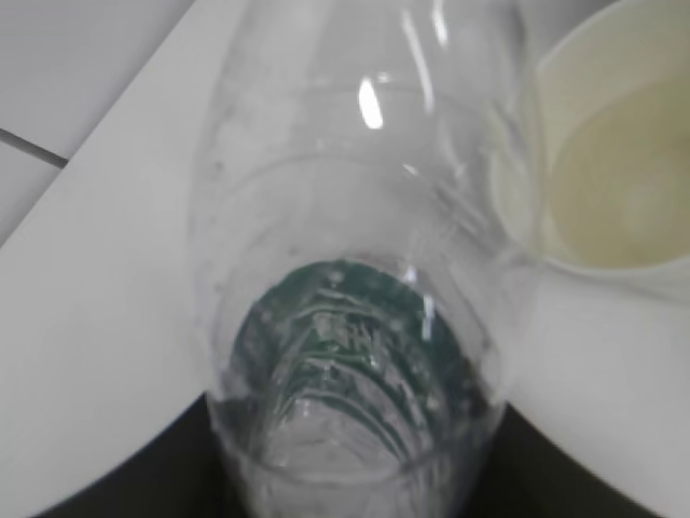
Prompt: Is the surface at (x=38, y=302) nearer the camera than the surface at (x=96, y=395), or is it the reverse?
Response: The surface at (x=96, y=395) is the nearer one.

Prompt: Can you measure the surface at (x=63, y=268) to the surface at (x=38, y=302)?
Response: Looks like 0.029 metres.

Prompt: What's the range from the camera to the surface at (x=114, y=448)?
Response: 0.300 metres or so.

